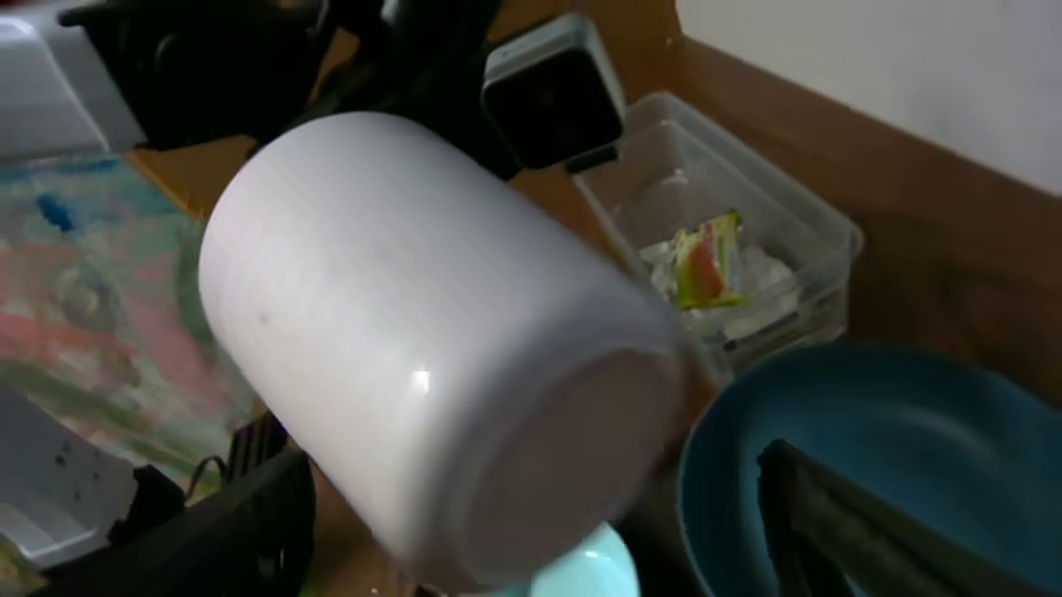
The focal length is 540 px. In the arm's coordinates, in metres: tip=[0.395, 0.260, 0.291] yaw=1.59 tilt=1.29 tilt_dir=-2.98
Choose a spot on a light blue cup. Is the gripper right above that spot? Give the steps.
Light blue cup: at (591, 572)
Going straight down, the gripper lands at: (524, 494)
Offset right in the picture: about -0.089 m (measured in the arm's xy plane; from this camera angle, the point appears right of the landing spot)
Offset up in the picture: about 0.094 m (measured in the arm's xy plane; from this camera angle, the point appears below the landing spot)
Picture right, in the arm's axes = (cos(yaw), sin(yaw)) = (cos(1.59), sin(1.59)) = (-0.019, 1.000)
Picture up, in the arm's axes = (-sin(yaw), cos(yaw)) = (-1.000, -0.019)
Move = offset right * picture right + offset up * picture up = -0.089 * (-0.019, 1.000) + 0.094 * (-1.000, -0.019) = (-0.092, -0.091) m
New position = tip + move = (0.395, 0.260) + (-0.092, -0.091) = (0.303, 0.169) m
Length of the move = sqrt((-0.092)^2 + (-0.091)^2) = 0.129 m
Lined up (within 0.02 m)? 0.129 >= 0.02, so no
